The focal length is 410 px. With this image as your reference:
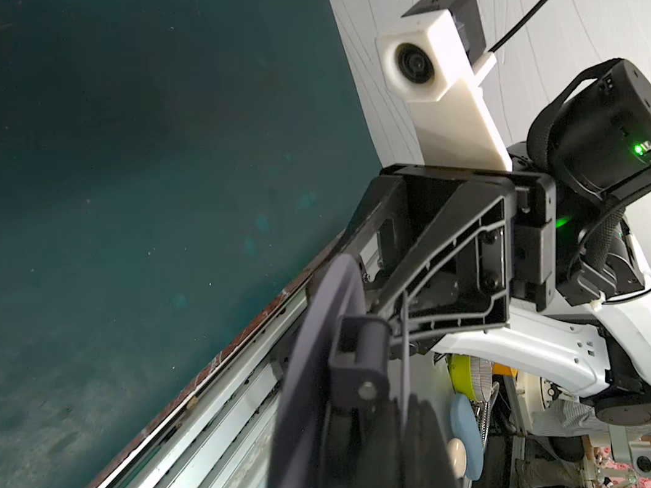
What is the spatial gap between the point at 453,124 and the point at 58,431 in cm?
27.7

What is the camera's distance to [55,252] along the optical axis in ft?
0.957

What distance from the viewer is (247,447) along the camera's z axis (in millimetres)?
399

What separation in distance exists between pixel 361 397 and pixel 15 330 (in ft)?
0.800

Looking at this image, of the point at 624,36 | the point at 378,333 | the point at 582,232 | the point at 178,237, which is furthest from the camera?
the point at 624,36

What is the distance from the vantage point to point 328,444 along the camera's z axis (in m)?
0.107

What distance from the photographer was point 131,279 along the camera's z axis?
0.329m

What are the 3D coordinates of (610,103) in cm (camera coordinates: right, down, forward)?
(16.0, -7.4, 20.1)

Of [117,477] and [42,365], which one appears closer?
[42,365]

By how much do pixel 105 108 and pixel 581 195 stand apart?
32.9cm

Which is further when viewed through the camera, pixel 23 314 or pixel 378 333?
pixel 23 314

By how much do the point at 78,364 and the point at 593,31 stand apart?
647 millimetres

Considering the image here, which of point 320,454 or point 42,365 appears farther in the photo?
point 42,365

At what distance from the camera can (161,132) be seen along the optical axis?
356 millimetres

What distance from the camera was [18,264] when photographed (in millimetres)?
276

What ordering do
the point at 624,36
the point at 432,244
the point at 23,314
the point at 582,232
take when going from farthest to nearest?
the point at 624,36 > the point at 23,314 > the point at 582,232 > the point at 432,244

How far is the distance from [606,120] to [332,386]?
208 mm

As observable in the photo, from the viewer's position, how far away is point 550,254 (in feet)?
0.627

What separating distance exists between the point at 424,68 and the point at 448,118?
0.028 metres

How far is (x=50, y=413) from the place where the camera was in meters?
0.285

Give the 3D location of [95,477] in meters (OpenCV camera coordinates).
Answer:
(-0.133, 0.129, 0.302)

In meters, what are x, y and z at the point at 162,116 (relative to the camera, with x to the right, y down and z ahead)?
(-0.127, -0.098, 0.358)

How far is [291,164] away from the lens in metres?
0.487
